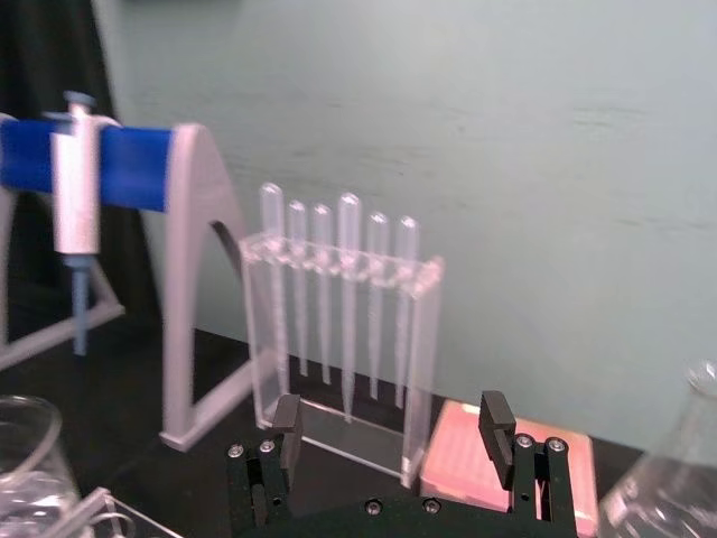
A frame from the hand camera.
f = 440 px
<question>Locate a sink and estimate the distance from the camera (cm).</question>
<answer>Not in view.</answer>
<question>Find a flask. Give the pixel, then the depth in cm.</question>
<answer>(672, 483), 26.8 cm</answer>
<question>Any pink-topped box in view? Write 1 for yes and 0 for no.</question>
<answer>1</answer>
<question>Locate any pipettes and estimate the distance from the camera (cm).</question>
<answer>(348, 305), 35.0 cm</answer>
